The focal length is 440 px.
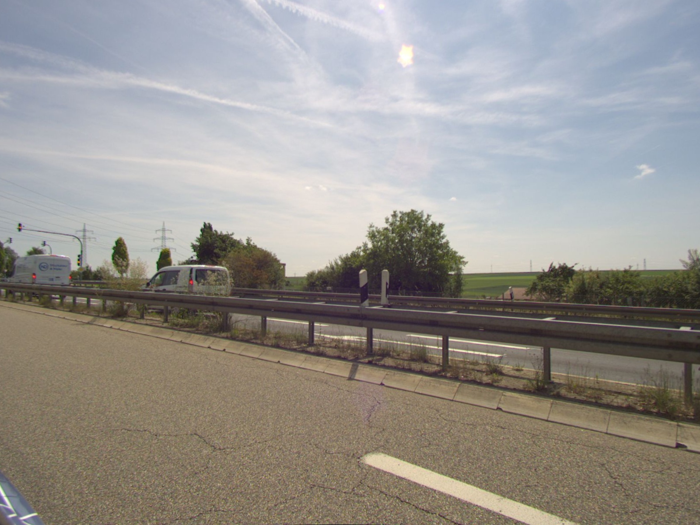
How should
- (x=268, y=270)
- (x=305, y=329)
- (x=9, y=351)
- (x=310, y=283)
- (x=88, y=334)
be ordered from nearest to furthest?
(x=9, y=351)
(x=88, y=334)
(x=305, y=329)
(x=268, y=270)
(x=310, y=283)

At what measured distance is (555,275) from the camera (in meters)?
44.8

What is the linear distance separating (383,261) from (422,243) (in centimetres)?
408

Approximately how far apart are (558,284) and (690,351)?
140 ft

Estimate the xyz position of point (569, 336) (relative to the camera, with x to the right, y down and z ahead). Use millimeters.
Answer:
(2403, 788, 4848)

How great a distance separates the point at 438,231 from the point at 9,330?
36.2 meters

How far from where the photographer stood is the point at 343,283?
1911 inches

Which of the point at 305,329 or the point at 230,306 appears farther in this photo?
the point at 305,329

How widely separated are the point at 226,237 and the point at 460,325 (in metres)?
36.4

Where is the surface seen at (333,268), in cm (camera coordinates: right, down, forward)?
(-192, 70, 5014)

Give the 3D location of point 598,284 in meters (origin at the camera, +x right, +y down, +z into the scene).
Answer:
(16.59, 1.39, 29.58)

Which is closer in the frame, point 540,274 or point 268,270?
point 268,270

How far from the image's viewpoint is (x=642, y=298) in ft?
87.2

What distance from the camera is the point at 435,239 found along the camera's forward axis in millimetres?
41531

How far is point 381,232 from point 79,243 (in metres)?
36.5

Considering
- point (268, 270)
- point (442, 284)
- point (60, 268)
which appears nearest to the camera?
point (60, 268)

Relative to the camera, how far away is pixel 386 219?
43.6 meters

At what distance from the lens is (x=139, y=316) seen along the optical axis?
12674 mm

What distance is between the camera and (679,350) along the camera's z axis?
13.5 ft

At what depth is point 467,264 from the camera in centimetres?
4335

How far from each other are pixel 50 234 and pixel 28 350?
49.6 metres

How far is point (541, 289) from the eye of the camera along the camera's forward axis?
43545 millimetres
